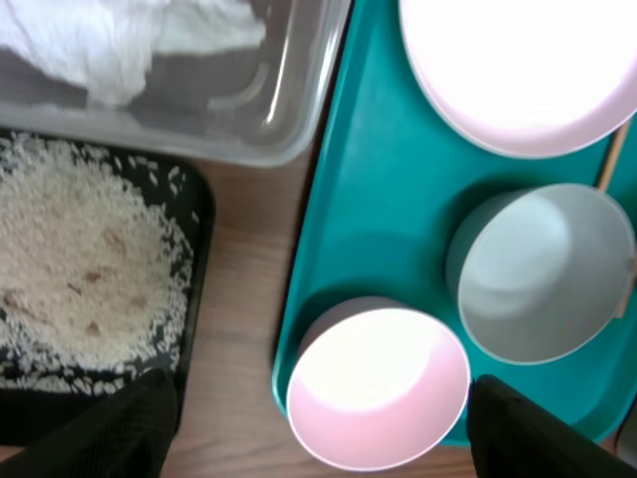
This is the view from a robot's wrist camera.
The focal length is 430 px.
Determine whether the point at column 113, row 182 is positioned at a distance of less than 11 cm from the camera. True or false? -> False
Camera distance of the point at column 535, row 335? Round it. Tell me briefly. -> Looks like 30 cm.
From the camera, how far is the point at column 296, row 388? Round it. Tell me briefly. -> That's 28 cm.
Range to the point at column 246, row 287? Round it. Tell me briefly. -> 29 cm or so.
